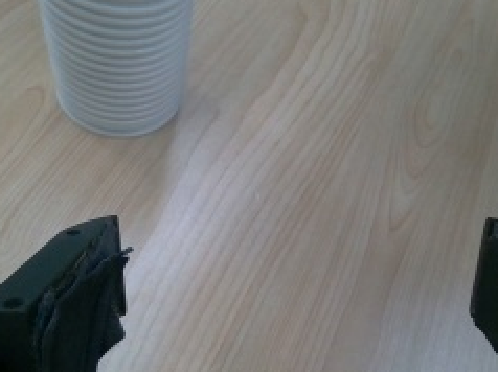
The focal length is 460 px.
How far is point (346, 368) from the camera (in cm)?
22.5
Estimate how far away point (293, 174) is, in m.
0.275
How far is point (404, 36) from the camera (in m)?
0.365
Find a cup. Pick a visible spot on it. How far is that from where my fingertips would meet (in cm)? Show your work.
Where the fingertips would meet: at (293, 244), depth ≈ 11.2 cm
Cup: at (116, 26), depth ≈ 19.8 cm
Ahead = object depth − fingertip depth = 19.8 − 11.2 = 8.6 cm
Right of the fingertips ≈ -7.0 cm
Down from the fingertips ≈ -9.4 cm
Straight-line distance = √(ahead² + right² + down²) = √(8.6² + (-7.0)² + (-9.4)²) = 14.5 cm
